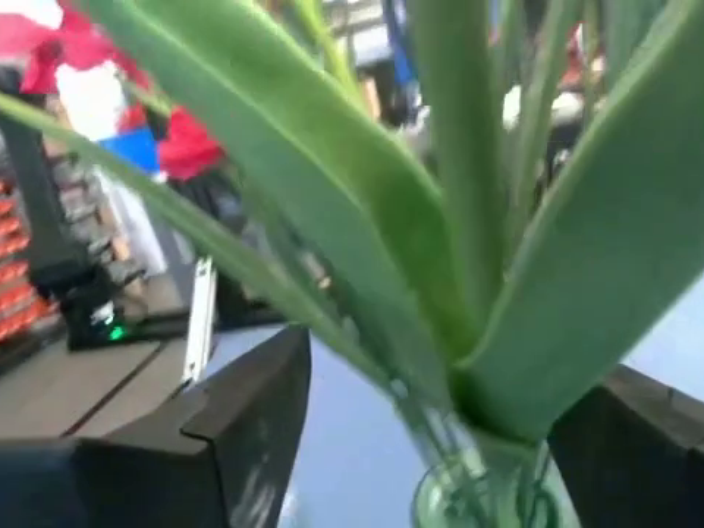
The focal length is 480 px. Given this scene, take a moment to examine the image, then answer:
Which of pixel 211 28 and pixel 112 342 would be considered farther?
pixel 112 342

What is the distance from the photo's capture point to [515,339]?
0.215 feet

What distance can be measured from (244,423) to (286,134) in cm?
4.1

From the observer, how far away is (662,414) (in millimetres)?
63

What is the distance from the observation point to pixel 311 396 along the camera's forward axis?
45.6 centimetres

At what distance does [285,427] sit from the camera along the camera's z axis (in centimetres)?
8.3

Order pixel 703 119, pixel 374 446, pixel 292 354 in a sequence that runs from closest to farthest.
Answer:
pixel 703 119, pixel 292 354, pixel 374 446

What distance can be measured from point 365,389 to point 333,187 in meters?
0.40

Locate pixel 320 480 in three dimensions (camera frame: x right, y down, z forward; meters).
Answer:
(-0.023, 0.160, 0.349)

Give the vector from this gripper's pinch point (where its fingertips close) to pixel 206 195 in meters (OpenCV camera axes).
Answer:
(-0.194, -0.102, 0.479)

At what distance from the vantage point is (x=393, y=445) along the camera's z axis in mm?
363

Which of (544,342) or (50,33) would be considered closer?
(544,342)

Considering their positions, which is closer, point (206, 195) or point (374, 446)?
point (374, 446)

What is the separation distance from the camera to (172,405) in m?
0.07

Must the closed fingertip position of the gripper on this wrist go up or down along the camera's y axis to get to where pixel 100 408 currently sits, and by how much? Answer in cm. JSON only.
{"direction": "down", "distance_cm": 14.5}

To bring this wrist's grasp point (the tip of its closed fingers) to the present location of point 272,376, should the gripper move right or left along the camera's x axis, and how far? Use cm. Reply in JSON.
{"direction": "left", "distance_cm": 2.9}

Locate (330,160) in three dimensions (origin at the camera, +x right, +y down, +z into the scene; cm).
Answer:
(-0.3, -1.5, 6.9)

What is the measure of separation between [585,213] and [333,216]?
36mm

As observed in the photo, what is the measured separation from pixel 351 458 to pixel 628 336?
1.097 ft

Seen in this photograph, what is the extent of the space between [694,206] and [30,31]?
0.20m

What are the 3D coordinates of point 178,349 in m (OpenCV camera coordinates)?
(-0.233, 0.115, 0.648)

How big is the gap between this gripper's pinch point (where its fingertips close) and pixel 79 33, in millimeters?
146

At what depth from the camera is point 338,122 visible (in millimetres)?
69

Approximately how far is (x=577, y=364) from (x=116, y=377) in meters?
0.65

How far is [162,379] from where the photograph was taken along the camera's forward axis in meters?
0.57

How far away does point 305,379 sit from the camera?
0.312 ft

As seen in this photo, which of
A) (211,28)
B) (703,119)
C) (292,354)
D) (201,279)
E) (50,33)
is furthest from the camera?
(201,279)
